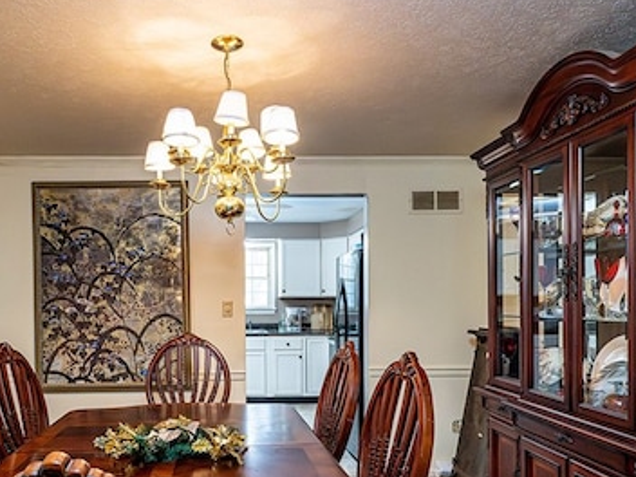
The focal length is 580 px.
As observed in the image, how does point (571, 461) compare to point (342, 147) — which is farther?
point (342, 147)

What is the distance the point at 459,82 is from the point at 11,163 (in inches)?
121

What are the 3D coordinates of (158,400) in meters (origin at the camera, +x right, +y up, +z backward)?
(-1.13, -1.14, -3.88)

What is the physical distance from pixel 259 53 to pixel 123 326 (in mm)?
2430

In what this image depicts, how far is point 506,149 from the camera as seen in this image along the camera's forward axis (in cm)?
320

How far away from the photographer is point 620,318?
7.93 ft

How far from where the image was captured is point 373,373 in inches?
173

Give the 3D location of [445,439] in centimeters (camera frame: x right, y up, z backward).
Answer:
(93, -152, -440)

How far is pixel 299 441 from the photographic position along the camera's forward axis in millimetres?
2166

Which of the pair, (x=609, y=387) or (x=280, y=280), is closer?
(x=609, y=387)

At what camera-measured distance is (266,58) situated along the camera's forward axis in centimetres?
252

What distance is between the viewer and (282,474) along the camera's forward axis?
1.76 metres

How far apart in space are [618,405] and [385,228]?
7.66ft

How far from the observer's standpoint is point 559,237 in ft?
9.36

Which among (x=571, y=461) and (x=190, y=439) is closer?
(x=190, y=439)

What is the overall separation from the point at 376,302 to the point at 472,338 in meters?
0.77

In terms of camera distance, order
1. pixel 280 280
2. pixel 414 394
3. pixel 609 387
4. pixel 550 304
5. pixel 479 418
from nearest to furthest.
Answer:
pixel 414 394 < pixel 609 387 < pixel 550 304 < pixel 479 418 < pixel 280 280

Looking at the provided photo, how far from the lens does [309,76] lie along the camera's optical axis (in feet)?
9.09

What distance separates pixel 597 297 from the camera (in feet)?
8.47

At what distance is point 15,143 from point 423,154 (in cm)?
287

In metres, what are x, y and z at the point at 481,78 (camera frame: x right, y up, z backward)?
(0.75, 0.74, -2.96)

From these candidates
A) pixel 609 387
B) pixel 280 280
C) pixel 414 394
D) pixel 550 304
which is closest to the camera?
pixel 414 394

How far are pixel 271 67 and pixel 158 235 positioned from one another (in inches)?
76.8
